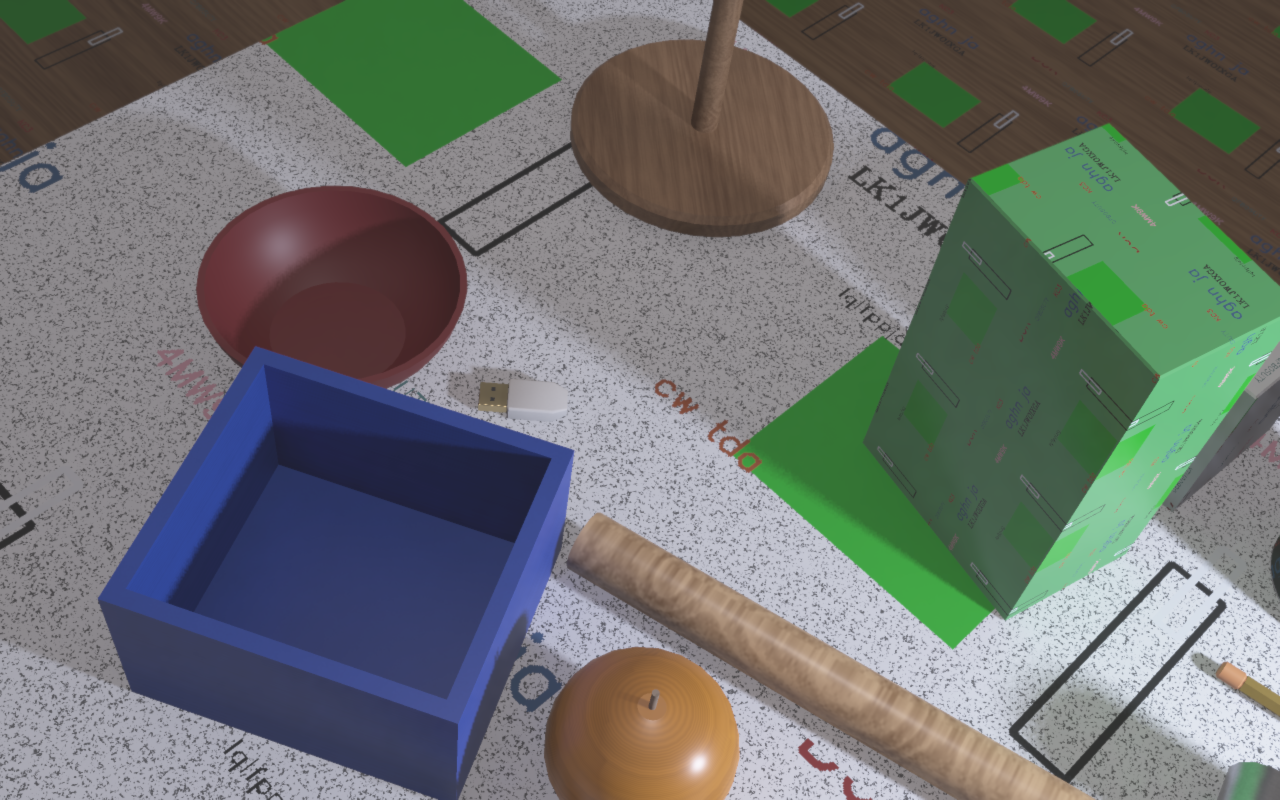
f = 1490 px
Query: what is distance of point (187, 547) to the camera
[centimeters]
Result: roughly 52.4 cm
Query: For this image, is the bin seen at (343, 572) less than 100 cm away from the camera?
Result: yes
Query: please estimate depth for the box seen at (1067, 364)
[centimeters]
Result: roughly 50.0 cm
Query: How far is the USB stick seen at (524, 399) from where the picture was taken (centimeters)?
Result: roughly 62.0 cm
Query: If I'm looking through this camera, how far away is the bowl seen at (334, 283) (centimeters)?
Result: roughly 65.0 cm
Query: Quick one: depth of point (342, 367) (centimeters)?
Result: roughly 62.4 cm
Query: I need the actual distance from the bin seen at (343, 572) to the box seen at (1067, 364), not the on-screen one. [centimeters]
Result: roughly 27.6 cm
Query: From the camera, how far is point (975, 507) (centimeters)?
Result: roughly 57.8 cm
